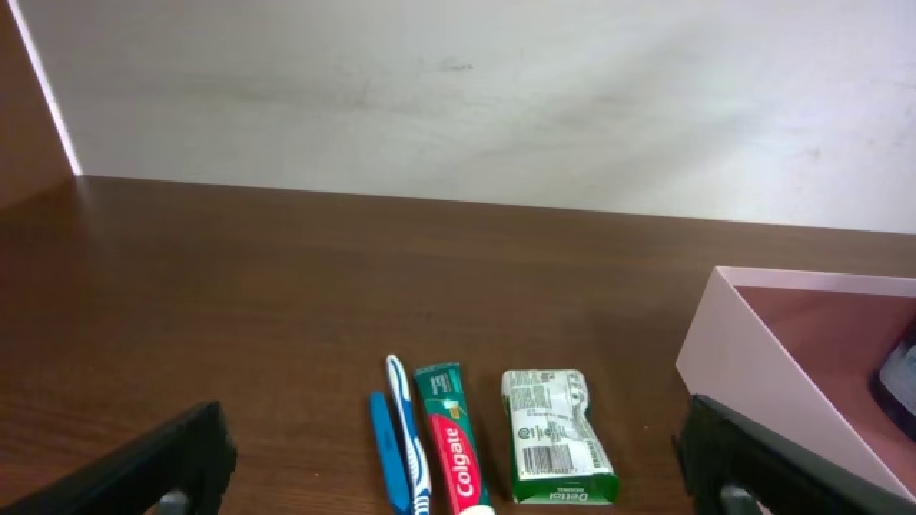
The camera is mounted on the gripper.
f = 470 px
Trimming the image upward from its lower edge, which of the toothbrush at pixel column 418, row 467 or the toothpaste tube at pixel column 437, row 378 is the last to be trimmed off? the toothpaste tube
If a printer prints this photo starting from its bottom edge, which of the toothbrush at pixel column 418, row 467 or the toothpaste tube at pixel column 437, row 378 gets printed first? the toothbrush
